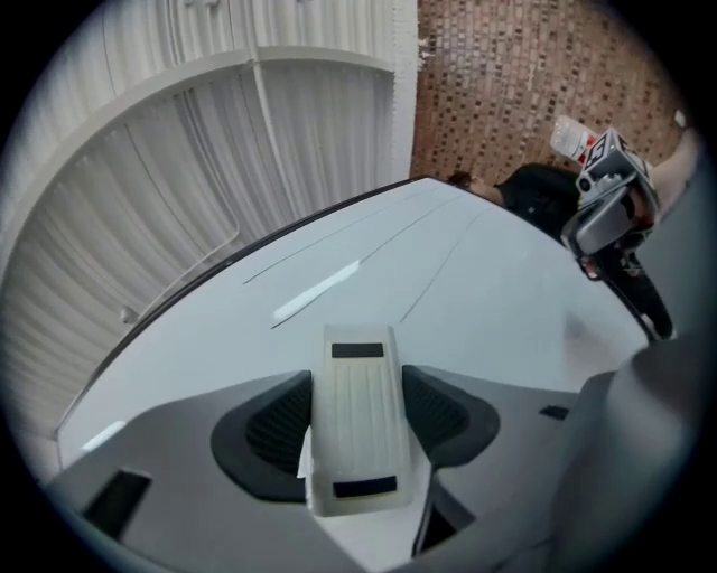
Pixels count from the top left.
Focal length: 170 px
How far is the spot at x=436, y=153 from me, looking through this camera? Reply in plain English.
In camera coordinates, the spot at x=436, y=153 has a depth of 1377 millimeters.

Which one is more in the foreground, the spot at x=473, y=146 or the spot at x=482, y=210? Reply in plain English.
Between the spot at x=473, y=146 and the spot at x=482, y=210, the lens is nearest to the spot at x=482, y=210.

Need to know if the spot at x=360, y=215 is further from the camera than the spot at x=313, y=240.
Yes.

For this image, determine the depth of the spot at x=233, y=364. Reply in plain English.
From the lens, the spot at x=233, y=364 is about 131 millimeters away.

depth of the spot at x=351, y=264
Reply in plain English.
In this image, the depth of the spot at x=351, y=264 is roughly 215 millimeters.

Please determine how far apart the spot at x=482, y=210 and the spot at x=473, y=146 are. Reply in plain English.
Between the spot at x=482, y=210 and the spot at x=473, y=146, the distance is 1489 millimeters.

